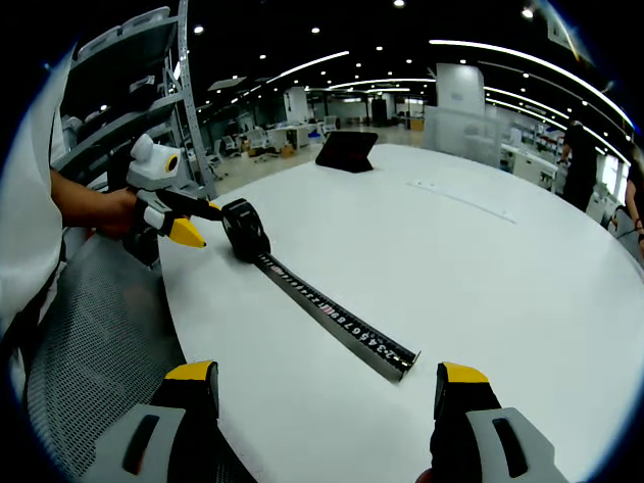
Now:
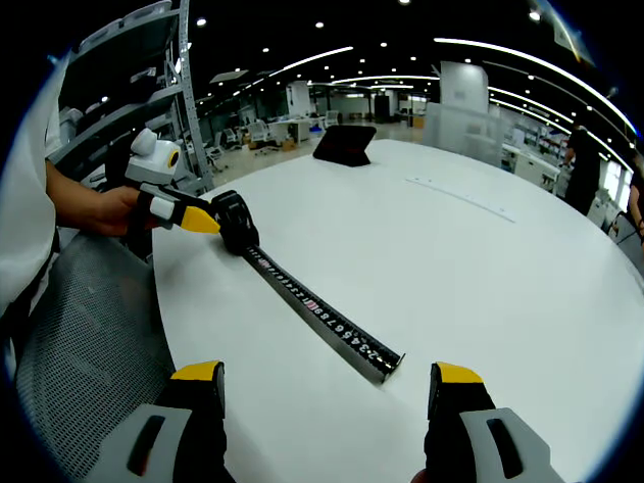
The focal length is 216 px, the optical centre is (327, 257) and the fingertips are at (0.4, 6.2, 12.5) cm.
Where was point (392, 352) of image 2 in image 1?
[407, 351]
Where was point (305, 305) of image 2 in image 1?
[321, 310]
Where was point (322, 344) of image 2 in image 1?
[336, 346]
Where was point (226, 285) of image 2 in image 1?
[236, 291]
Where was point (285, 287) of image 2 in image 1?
[300, 293]
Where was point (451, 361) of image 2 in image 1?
[457, 362]
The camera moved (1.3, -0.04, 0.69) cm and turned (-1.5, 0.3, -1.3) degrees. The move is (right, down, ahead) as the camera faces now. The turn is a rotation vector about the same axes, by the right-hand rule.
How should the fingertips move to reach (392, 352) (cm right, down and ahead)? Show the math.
Match in image 1: (407, 351)
Lens distortion: too large to triangulate
Depth ≈ 16.1 cm
Right of the camera ≈ 5.3 cm
Down from the camera ≈ 7.9 cm
From the fingertips = (right, down, depth) - fingertips = (5.3, 7.9, 16.1) - (0.4, 6.2, 12.5) = (4.9, 1.7, 3.6) cm
Is that point where the fingertips would close? no
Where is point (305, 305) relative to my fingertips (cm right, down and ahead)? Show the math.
Match in image 1: (321, 310)
Lens distortion: small
Corrected for the turn = (321, 310) rotated by (1.5, -0.3, 1.3) degrees = (319, 304)
Shift in x = 319 - 305 = 14 px
Pixels from centre = 319 - 327 = -8 px
Depth = (focal length * move right - pixels from centre * move ahead) / shift = (216 * 1.3 - (-8) * 0.69) / 14 = (280.8 - (-5.52)) / 14 = 286.32 / 14 = 20.5 cm
Right of the camera = (x - centre x) * depth / focal length = (305 - 327) * 20.5 / 216 = -2.1 cm
Down from the camera = (y - centre y) * depth / focal length = (305 - 257) * 20.5 / 216 = 4.6 cm
From the fingertips = (right, down, depth) - fingertips = (-2.1, 4.6, 20.5) - (0.4, 6.2, 12.5) = (-2.5, -1.6, 8.0) cm
Is that point where the fingertips would close? no
